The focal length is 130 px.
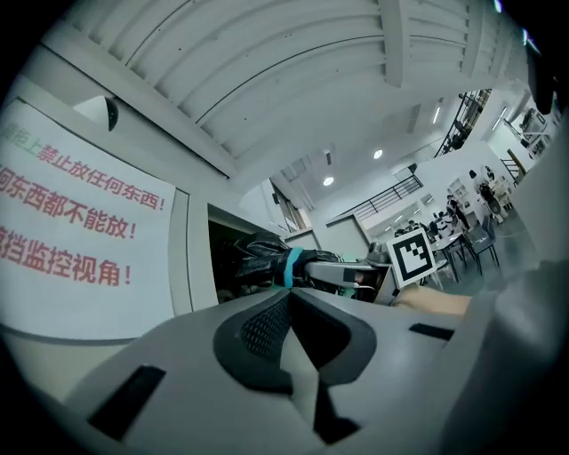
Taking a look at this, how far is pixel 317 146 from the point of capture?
1.085 m

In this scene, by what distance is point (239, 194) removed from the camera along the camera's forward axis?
125.5 centimetres

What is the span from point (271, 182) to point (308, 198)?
241.6cm

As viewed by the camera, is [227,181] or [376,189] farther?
[376,189]

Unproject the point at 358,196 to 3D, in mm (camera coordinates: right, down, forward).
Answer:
(3602, -1396, 5988)

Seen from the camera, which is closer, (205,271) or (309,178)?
(205,271)

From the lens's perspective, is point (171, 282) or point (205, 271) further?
point (205, 271)

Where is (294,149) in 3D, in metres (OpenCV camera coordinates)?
(0.086, -0.652, 1.063)

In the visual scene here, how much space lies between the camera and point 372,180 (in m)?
5.765

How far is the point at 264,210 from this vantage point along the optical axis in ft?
5.483

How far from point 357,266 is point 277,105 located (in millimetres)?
1289

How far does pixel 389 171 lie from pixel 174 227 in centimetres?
795.2

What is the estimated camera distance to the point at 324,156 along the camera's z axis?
4530 mm

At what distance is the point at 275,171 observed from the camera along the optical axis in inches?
48.20

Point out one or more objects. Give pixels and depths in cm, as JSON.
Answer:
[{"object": "umbrella", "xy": [263, 265], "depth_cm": 21.5}]

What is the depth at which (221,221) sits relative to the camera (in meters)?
0.224

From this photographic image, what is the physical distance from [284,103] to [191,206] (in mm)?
1243

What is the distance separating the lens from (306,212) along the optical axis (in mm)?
6790
